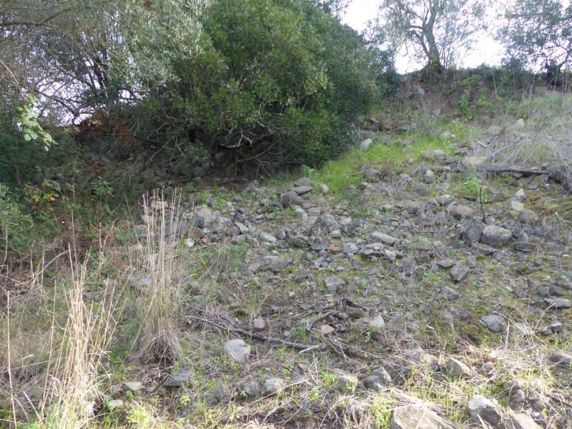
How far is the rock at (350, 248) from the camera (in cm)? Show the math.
Edges: (342, 248), (359, 248)
Real size ≈ 18.3 cm
Size in the image = 359 − 342 = 17 px
Focal length ≈ 450 px
Distance = focal length × real size / size in the image = 450 × 18.3 / 17 = 484.4 cm
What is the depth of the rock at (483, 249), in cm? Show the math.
Edges: (470, 246), (494, 251)
Real size ≈ 24.5 cm
Size in the image = √((494 − 470)² + (251 − 246)²) = 25 px
Distance = focal length × real size / size in the image = 450 × 24.5 / 25 = 441.0 cm
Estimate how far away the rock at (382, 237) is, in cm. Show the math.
Edges: (371, 234), (395, 242)
Real size ≈ 28.7 cm
Size in the image = √((395 − 371)² + (242 − 234)²) = 25 px
Distance = focal length × real size / size in the image = 450 × 28.7 / 25 = 516.6 cm
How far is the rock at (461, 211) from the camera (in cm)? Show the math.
Edges: (449, 214), (472, 209)
Real size ≈ 27.6 cm
Size in the image = √((472 − 449)² + (214 − 209)²) = 24 px
Distance = focal length × real size / size in the image = 450 × 27.6 / 24 = 517.5 cm
